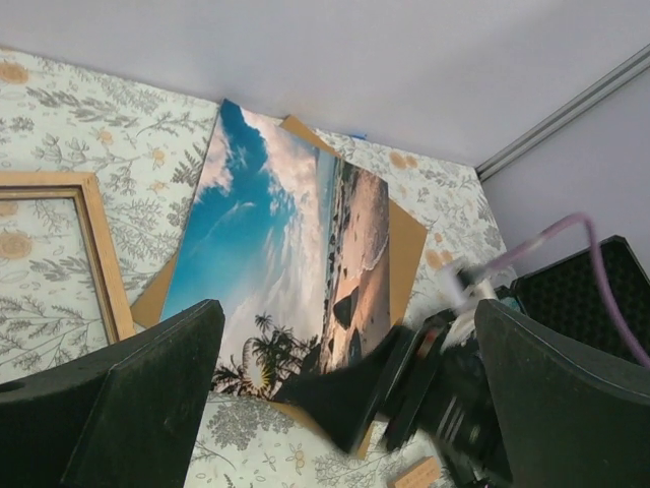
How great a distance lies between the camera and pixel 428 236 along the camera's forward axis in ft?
2.496

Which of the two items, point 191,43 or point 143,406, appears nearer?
point 143,406

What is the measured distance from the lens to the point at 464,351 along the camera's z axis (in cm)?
31.0

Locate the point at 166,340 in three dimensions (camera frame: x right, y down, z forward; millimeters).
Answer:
(-38, 23, 107)

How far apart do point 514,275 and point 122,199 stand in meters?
0.724

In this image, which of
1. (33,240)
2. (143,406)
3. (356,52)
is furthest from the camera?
(356,52)

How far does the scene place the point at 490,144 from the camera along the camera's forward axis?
0.918 meters

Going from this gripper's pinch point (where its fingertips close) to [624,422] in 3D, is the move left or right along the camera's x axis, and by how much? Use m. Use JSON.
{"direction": "right", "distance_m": 0.038}

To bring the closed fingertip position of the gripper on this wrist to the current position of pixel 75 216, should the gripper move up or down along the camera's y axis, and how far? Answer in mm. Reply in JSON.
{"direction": "up", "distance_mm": 48}

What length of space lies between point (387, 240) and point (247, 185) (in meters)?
0.239

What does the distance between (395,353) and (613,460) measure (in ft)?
0.737

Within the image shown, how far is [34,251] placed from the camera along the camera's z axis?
0.418 m

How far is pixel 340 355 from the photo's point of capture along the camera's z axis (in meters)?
0.543

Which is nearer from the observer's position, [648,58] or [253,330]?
[253,330]

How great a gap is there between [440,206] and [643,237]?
368mm

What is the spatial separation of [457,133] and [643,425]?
2.805 ft

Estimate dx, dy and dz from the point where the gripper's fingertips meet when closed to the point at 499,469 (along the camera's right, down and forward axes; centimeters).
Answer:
(10.7, 13.0, 13.1)

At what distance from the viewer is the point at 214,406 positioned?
1.446 ft

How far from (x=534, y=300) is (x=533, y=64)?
1.306 ft

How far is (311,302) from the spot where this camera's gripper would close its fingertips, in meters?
0.412

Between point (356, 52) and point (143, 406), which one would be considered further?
point (356, 52)

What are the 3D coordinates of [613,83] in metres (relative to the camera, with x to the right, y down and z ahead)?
(0.538, -0.299, 0.771)

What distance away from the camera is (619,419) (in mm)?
66

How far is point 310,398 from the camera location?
0.325 metres

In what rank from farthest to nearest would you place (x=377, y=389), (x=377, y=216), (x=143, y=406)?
(x=377, y=216) → (x=377, y=389) → (x=143, y=406)

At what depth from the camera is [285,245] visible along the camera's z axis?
57.7 centimetres

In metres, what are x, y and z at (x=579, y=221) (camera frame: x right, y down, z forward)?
(0.509, -0.046, 0.835)
